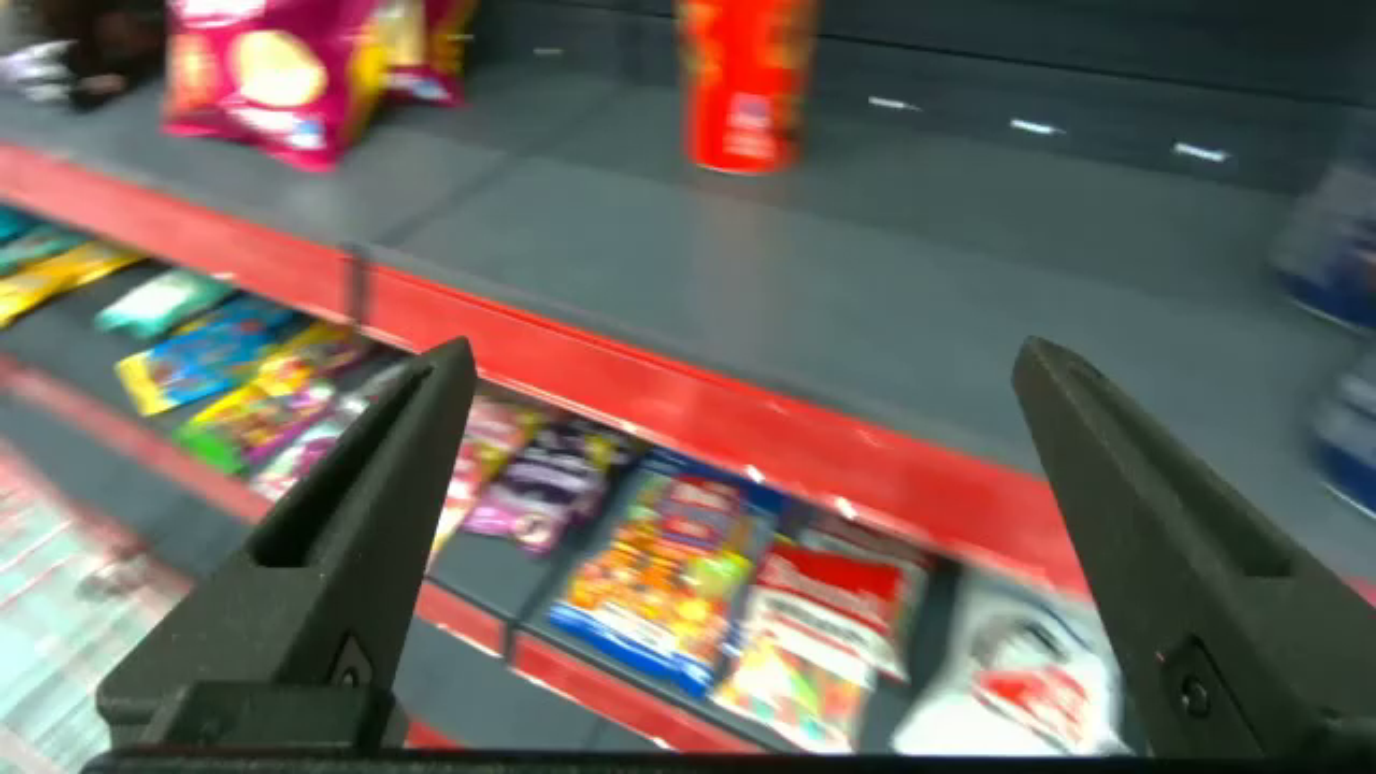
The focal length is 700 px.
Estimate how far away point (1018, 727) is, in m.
0.56
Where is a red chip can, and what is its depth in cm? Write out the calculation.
Location: (747, 35)
Endpoints: (686, 87), (803, 87)
Size in the image = 803 − 686 = 117 px
Real size ≈ 7.0 cm
Distance from the camera = focal length × real size ÷ size in the image = 700 × 7.0 ÷ 117 = 41.9 cm
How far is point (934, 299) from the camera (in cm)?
34.9
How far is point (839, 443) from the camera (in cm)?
29.2
